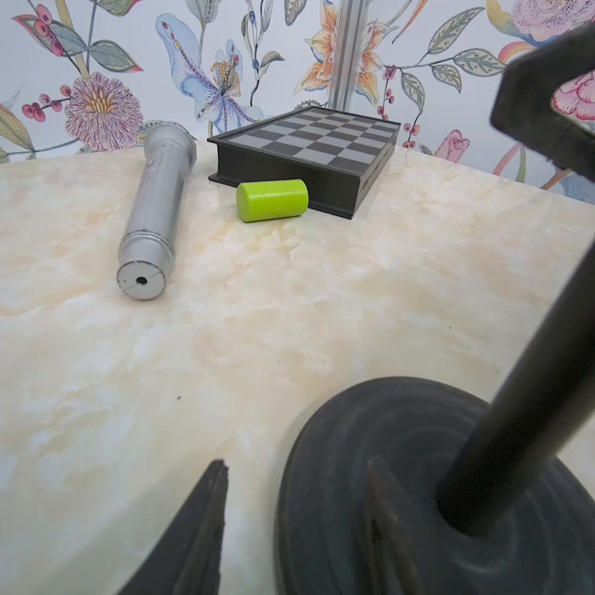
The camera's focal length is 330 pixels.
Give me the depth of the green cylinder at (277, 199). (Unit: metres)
0.279 metres.

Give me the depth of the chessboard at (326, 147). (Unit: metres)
0.365 metres.

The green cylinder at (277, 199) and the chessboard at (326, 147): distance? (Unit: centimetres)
12.4 centimetres.

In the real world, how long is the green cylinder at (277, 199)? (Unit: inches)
2.4 inches.

